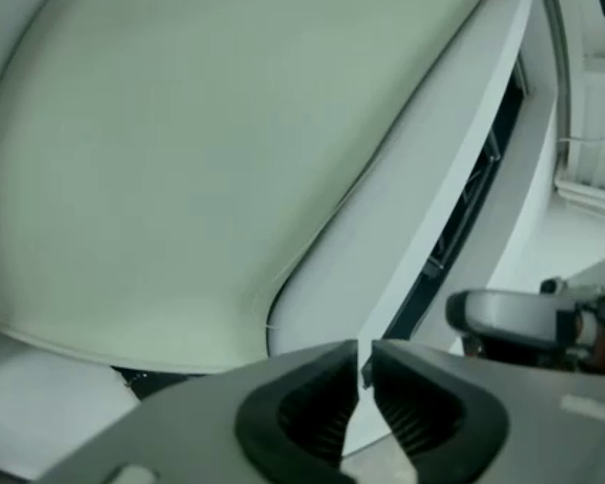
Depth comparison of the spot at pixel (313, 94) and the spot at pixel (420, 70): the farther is the spot at pixel (420, 70).
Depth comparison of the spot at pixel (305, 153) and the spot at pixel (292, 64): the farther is the spot at pixel (305, 153).
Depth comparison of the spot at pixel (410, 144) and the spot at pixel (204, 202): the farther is the spot at pixel (410, 144).
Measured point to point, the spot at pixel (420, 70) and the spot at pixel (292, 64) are 40.0 centimeters apart.
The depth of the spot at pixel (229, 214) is 42.7 centimeters.
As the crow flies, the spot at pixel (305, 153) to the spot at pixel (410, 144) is 27.2 centimeters.
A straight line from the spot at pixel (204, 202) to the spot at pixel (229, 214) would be 5.5 centimeters long.
